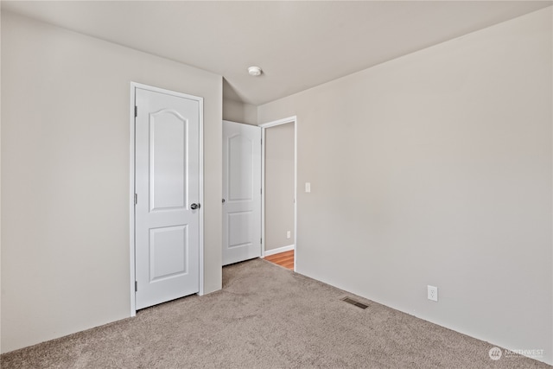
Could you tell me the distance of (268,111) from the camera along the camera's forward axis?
4117 mm

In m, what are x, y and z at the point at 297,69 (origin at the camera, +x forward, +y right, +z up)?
(2.87, 0.22, 1.21)

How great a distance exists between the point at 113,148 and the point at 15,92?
27.9 inches

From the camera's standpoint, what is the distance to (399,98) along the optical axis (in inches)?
102

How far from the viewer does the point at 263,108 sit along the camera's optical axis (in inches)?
166

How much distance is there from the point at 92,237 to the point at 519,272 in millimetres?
3295

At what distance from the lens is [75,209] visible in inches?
86.6

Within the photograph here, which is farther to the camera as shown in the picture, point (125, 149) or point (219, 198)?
point (219, 198)

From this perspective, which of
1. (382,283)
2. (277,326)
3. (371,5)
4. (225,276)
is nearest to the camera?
(371,5)

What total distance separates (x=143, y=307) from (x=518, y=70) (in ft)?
11.9

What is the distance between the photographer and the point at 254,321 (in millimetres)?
2391

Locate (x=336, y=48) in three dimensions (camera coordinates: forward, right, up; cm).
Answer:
(244, 54, 121)

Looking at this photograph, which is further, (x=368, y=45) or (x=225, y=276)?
(x=225, y=276)

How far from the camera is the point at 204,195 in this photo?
2.94 meters

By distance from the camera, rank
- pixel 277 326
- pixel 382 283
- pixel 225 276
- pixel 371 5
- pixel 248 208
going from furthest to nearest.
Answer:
pixel 248 208 > pixel 225 276 > pixel 382 283 > pixel 277 326 > pixel 371 5

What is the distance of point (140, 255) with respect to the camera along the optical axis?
2.53 meters

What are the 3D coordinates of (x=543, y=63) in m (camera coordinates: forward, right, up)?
(1.85, 1.81, 0.82)

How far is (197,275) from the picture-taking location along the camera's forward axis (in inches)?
114

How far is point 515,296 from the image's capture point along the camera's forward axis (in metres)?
1.97

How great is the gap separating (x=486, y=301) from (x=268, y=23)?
2686 millimetres

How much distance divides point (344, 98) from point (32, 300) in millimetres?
3331

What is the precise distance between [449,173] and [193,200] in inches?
94.5

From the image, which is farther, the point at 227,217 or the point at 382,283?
the point at 227,217
